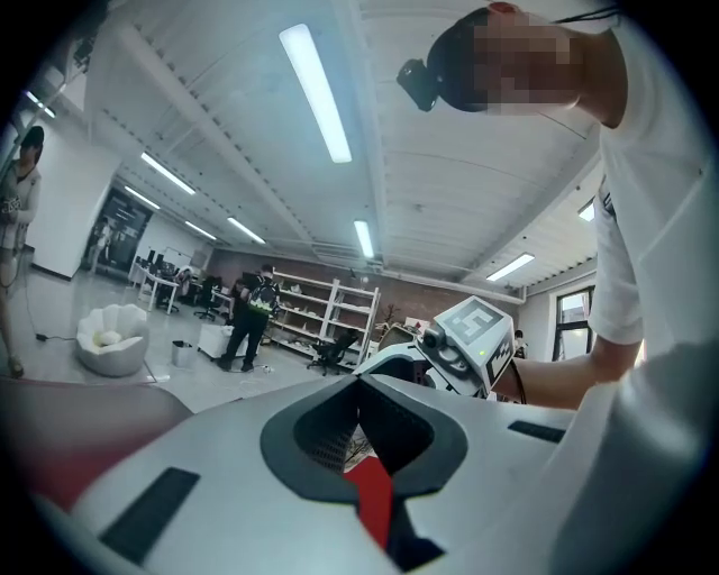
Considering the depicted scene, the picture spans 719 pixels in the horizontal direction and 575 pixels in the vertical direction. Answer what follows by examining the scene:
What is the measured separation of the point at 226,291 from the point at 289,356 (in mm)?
3188

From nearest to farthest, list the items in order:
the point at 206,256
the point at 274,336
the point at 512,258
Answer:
the point at 512,258, the point at 274,336, the point at 206,256

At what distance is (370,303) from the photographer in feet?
14.726

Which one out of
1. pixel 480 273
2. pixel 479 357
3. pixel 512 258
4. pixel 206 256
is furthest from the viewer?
pixel 206 256

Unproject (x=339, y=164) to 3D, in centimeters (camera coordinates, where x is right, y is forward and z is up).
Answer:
(-23.5, 187.1, 161.7)

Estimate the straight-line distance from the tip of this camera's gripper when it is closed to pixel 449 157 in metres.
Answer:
2.156

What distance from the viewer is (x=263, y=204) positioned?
3.064 meters

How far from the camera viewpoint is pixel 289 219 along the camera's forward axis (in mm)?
3325

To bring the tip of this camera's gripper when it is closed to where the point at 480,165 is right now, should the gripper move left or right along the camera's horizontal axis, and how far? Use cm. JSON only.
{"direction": "right", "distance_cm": 128.1}

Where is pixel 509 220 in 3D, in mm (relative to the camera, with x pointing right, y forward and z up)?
(2139, 1834, 997)

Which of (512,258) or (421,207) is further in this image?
(512,258)

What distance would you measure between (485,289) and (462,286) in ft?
2.355

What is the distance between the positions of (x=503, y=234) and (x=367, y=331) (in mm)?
3250

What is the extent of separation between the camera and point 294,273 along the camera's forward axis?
190.03 inches

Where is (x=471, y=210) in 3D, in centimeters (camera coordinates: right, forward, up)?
(157.2, 198.2, 112.1)

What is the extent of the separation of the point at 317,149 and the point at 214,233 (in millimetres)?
4837

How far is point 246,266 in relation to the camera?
4885 mm

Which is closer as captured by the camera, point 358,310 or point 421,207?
point 421,207

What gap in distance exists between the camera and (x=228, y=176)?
2286 mm

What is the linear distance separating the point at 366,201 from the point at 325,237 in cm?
185.5

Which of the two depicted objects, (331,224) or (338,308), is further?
(338,308)

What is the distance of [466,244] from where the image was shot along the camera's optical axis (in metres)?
2.744

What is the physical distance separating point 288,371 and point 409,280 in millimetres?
3511

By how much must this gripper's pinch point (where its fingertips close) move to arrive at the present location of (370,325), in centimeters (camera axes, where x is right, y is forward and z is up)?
(26.6, 375.4, -74.0)

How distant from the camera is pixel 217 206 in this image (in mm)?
3216

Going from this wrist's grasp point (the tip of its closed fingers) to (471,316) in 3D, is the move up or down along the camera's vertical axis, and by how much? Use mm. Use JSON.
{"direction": "up", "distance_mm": 24}

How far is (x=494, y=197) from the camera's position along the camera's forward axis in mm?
1609
